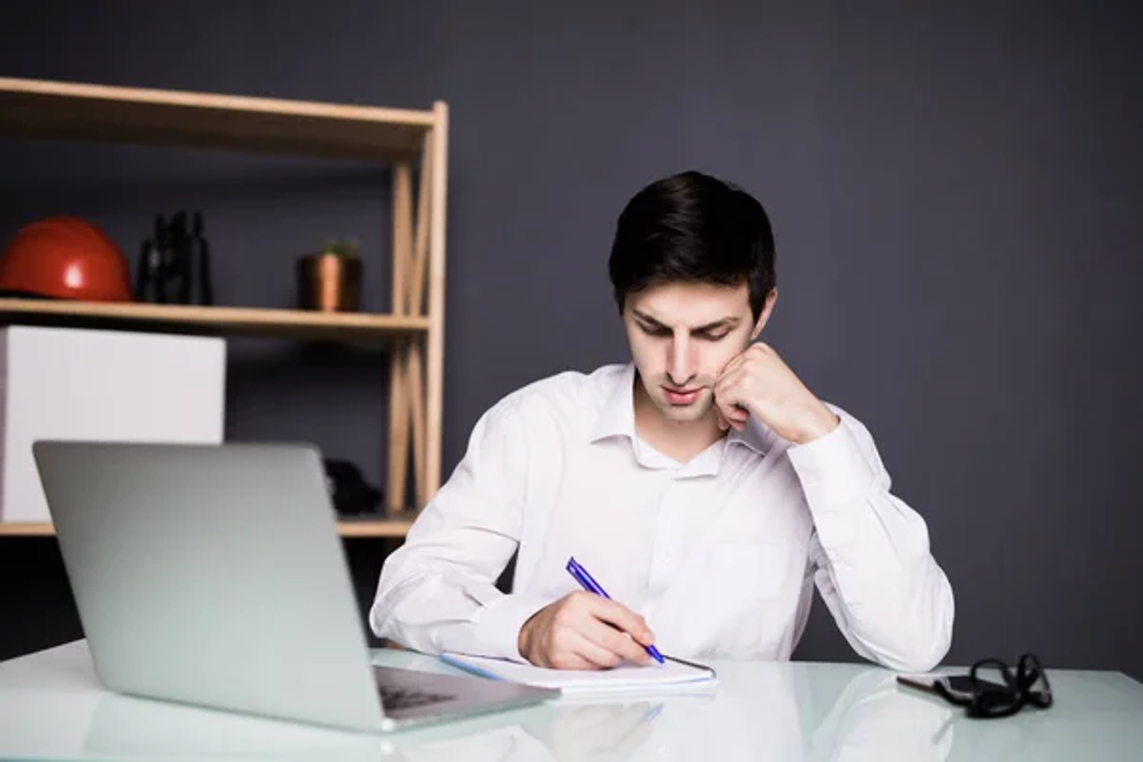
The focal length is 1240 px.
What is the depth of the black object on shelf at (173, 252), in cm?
263.1
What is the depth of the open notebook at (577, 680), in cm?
126.9
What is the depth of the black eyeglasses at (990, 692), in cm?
122.3
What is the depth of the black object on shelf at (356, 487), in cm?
268.6
